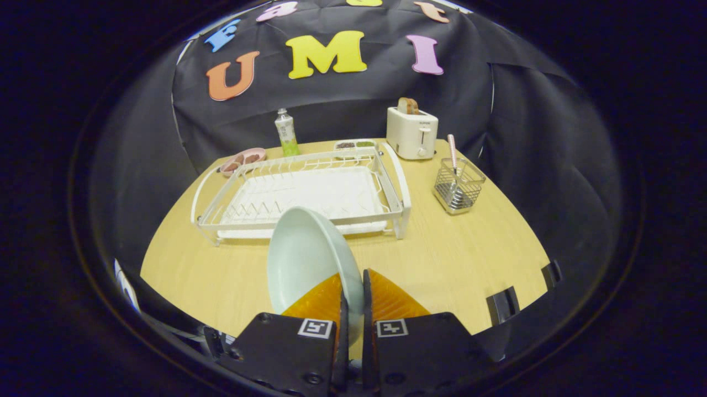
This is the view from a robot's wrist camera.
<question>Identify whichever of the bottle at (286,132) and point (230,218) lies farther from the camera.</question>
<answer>bottle at (286,132)</answer>
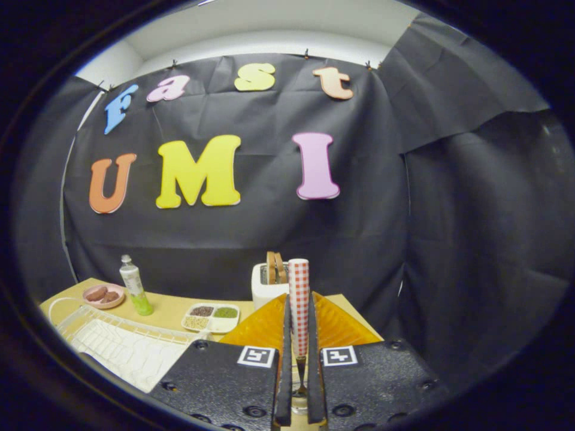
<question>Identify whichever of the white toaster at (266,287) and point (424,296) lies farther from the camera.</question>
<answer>point (424,296)</answer>
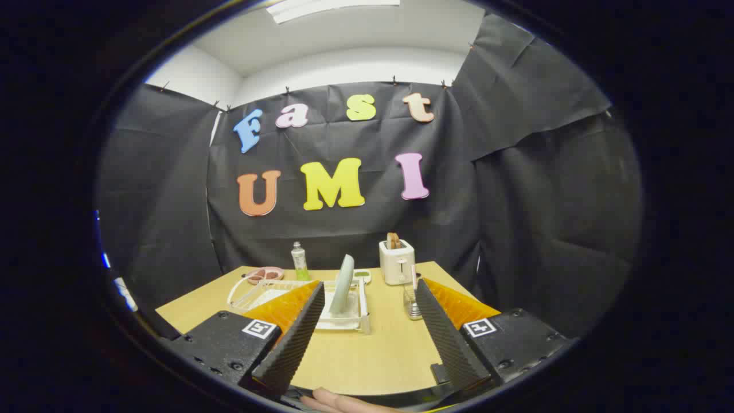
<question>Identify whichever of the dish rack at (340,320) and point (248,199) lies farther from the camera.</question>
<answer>point (248,199)</answer>
